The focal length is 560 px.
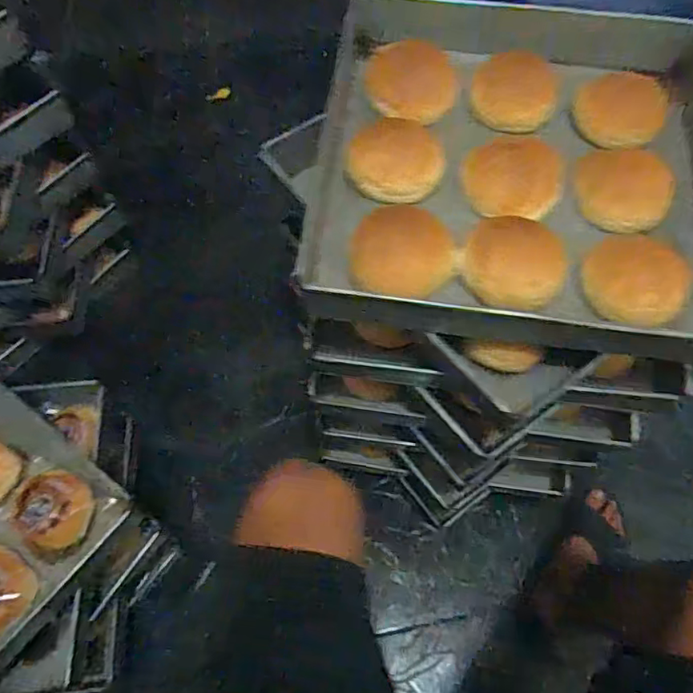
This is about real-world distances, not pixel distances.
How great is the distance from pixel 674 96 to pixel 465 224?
334 mm

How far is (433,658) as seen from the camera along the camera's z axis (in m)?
0.87

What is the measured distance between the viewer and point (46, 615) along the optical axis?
27.90 inches

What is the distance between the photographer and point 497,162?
56.8 centimetres

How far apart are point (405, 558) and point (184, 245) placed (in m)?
0.70

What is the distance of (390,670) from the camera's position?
0.88 meters

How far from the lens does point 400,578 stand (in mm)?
933

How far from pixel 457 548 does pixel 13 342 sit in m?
0.88

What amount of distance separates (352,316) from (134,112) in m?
0.68

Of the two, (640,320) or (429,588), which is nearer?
(640,320)

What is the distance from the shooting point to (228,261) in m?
1.06

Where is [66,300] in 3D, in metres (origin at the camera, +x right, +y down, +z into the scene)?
(-0.527, -0.085, 1.097)

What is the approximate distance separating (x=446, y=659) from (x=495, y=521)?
231 mm

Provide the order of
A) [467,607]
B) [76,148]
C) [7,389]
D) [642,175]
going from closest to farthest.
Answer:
[642,175] → [7,389] → [467,607] → [76,148]

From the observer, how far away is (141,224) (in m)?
1.13

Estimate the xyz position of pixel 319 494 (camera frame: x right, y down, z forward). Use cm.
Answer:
(-4.6, 27.0, 101.3)

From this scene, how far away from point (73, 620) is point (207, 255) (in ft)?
2.07

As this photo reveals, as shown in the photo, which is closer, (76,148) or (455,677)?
(455,677)

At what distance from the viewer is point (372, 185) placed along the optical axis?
0.58 meters

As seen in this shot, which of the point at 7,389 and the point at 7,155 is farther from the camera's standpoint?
the point at 7,155

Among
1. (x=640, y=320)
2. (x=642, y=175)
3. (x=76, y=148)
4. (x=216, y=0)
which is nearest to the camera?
(x=640, y=320)

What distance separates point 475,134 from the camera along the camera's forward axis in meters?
0.66

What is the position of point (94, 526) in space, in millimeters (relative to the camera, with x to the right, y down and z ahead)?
(-328, 237, 744)
